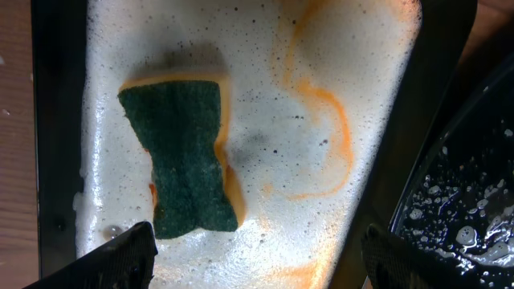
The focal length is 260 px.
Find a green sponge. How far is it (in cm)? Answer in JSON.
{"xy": [185, 156], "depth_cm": 13.7}
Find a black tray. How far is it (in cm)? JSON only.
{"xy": [61, 144], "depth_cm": 15.5}
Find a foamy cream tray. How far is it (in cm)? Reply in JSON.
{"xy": [337, 55], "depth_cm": 15.5}
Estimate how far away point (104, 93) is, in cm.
14.8
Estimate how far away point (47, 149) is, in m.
0.16
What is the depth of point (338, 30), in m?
0.15
